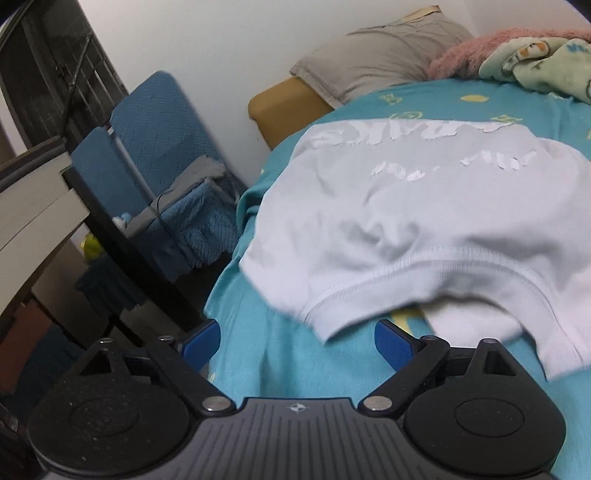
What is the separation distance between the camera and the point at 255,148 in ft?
3.538

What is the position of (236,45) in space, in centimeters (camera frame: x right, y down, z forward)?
(-26.4, -86.5, 84.7)

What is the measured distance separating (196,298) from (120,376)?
0.990m

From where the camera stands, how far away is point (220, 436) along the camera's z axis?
1.88 inches

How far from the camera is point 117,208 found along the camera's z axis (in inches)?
43.17

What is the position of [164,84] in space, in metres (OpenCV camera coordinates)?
(-0.592, -0.753, 0.906)

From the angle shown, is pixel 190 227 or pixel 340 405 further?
pixel 190 227

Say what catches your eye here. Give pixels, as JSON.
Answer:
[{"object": "white shirt", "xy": [425, 222]}]

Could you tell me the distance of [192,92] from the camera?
37.79 inches

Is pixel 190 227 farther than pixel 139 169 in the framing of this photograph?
No

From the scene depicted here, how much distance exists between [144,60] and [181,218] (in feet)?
2.846

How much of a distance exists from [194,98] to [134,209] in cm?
59.1

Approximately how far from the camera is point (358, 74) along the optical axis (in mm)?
761

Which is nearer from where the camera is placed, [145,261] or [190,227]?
[145,261]

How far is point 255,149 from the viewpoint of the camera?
1081 mm

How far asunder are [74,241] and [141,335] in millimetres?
608

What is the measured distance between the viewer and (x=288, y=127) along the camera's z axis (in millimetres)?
918

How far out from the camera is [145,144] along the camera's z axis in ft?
3.345
